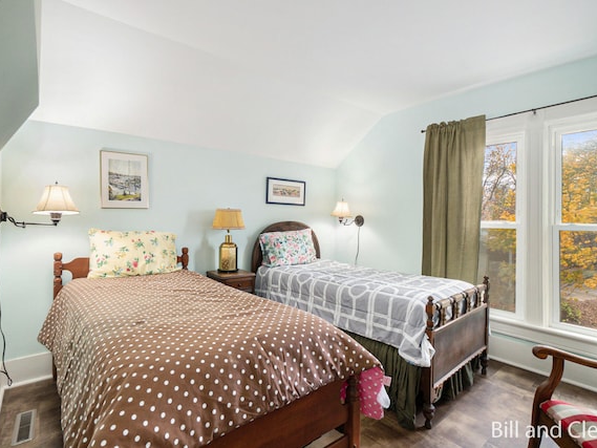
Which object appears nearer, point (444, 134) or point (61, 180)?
point (61, 180)

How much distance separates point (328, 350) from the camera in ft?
4.94

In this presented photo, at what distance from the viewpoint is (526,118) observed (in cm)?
286

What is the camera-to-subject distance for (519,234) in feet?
9.72

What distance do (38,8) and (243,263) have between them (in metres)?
2.72

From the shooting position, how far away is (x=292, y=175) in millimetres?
4183

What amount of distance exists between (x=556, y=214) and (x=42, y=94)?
171 inches

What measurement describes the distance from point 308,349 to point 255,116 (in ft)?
8.70

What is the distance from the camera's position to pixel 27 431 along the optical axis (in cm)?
185

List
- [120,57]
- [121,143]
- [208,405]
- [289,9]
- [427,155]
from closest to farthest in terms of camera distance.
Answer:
[208,405]
[289,9]
[120,57]
[121,143]
[427,155]

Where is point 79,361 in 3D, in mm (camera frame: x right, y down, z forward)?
(-945, 593, 1338)

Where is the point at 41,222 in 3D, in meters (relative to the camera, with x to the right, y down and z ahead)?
(-2.05, -0.01, 2.47)

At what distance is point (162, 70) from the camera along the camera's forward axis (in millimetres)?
2577

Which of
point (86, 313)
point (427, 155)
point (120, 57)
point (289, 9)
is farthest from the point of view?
point (427, 155)

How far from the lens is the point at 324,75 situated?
9.62 feet

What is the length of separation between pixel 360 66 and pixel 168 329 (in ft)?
8.45

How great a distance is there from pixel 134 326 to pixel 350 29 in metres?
2.29

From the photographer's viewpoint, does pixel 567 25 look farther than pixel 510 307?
No

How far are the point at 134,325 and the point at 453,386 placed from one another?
7.26ft

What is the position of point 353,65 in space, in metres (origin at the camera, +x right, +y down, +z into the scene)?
(0.48, -1.39, 2.74)

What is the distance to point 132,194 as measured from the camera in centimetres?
290

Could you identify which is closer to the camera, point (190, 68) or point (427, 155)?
point (190, 68)

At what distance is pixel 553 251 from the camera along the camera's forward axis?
276cm
